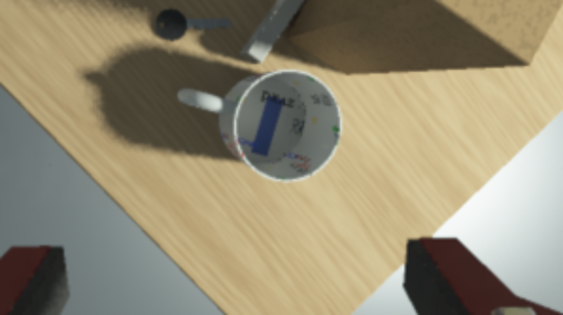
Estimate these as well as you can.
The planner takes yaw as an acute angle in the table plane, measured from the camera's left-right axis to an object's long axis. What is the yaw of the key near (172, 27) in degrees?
7°.
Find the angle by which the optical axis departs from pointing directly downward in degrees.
18°.
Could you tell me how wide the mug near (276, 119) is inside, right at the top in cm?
6.9 cm.
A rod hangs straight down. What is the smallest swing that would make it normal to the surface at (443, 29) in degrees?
90°.
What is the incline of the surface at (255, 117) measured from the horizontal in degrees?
0°.
